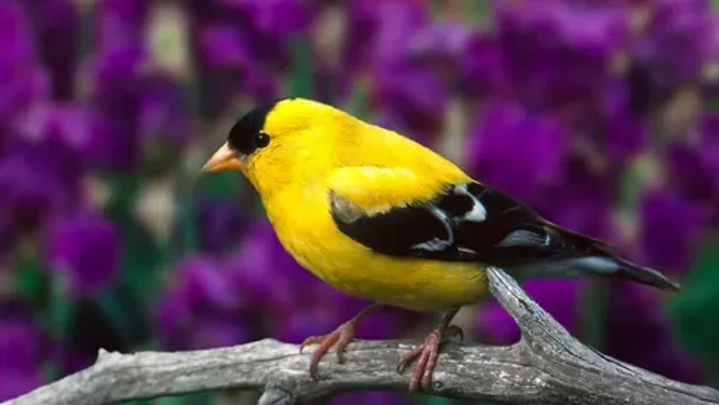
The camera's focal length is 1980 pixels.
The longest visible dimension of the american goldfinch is 0.12 metres.
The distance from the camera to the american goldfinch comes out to 0.47 metres.
